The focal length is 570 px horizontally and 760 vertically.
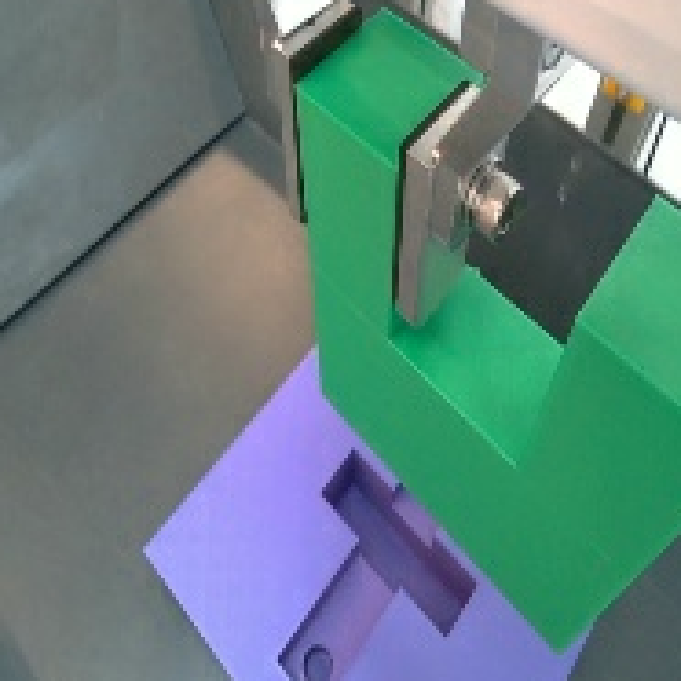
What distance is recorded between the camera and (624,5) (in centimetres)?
6.5

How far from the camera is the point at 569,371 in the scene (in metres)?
0.109

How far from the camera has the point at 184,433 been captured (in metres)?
0.453

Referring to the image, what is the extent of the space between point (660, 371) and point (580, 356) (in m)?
0.014

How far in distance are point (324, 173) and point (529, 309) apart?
381 mm

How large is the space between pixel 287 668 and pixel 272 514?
0.071 metres

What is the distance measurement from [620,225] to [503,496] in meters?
0.278

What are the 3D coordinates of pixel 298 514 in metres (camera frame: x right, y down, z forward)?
(-0.027, 0.085, 0.370)

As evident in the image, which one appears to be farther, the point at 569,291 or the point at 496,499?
the point at 569,291

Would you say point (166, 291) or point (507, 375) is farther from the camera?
point (166, 291)

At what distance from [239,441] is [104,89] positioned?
0.306 metres

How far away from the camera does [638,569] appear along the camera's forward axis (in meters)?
0.121

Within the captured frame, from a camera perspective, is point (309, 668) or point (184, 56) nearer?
point (309, 668)

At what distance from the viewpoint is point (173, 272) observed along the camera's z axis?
0.519 m

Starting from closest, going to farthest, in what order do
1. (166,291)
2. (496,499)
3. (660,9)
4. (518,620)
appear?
(660,9) → (496,499) → (518,620) → (166,291)

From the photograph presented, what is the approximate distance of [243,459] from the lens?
0.386 meters

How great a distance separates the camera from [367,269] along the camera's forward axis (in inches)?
5.59

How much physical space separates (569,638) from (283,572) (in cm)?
22.1

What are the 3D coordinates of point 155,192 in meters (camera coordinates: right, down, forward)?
(-0.181, -0.109, 0.562)

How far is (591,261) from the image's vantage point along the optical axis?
0.406m

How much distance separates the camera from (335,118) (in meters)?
0.123

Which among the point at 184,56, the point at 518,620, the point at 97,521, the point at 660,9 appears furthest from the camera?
the point at 184,56

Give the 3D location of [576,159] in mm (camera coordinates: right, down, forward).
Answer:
(154, -88, 372)
